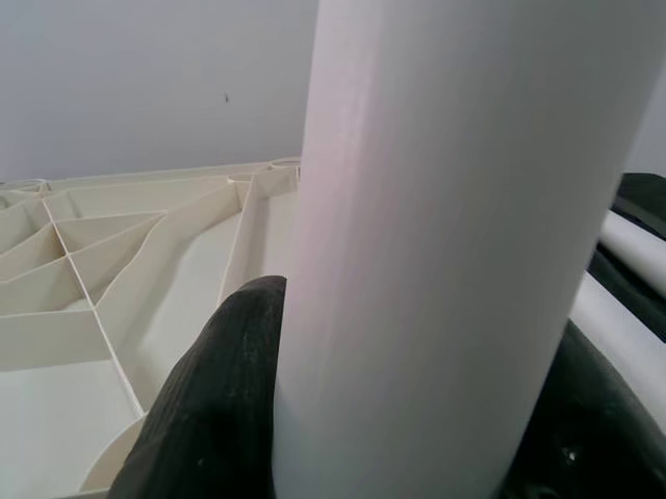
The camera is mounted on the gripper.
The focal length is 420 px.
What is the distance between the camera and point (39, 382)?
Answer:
0.228 metres
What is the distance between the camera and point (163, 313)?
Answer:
0.284 metres
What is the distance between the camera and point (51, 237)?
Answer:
0.365 metres
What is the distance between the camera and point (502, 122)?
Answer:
0.055 metres
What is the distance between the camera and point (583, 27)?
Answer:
0.052 metres
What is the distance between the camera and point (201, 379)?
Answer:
0.056 metres
